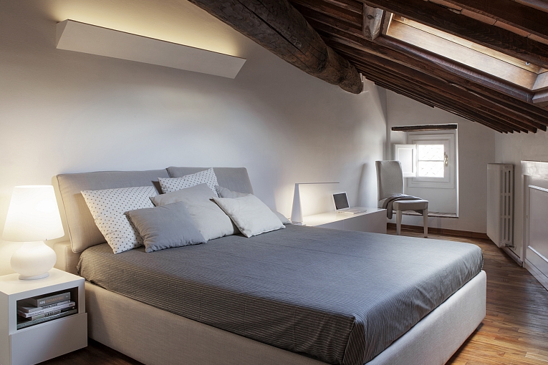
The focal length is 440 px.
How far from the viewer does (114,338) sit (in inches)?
105

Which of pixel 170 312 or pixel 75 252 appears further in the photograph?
pixel 75 252

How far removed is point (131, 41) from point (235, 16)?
4.11ft

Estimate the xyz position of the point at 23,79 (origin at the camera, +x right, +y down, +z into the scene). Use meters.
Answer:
(-1.65, -0.68, 2.99)

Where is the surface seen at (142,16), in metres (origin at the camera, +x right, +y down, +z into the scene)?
(-1.06, -1.35, 3.63)

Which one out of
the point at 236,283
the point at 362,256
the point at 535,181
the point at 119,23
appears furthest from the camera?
the point at 535,181

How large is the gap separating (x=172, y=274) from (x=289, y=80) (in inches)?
133

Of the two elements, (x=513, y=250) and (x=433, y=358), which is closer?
(x=433, y=358)

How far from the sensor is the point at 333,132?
19.6 ft

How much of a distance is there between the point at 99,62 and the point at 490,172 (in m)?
4.79

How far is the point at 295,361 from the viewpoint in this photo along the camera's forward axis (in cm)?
182

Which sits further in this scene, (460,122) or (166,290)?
(460,122)

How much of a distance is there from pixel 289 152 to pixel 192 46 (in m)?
1.78

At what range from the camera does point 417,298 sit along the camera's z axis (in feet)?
6.95

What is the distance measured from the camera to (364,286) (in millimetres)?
2055

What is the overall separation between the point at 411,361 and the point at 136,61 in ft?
9.72

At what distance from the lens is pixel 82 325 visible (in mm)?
2770

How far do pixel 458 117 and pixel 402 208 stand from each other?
5.38ft

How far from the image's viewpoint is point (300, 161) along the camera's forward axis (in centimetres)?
537

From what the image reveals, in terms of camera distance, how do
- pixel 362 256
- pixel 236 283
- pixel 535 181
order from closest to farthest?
pixel 236 283 < pixel 362 256 < pixel 535 181

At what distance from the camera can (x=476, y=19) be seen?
6.56 ft

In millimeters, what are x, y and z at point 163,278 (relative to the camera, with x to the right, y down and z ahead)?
(-588, 515, 2399)

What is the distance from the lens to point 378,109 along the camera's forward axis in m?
7.01
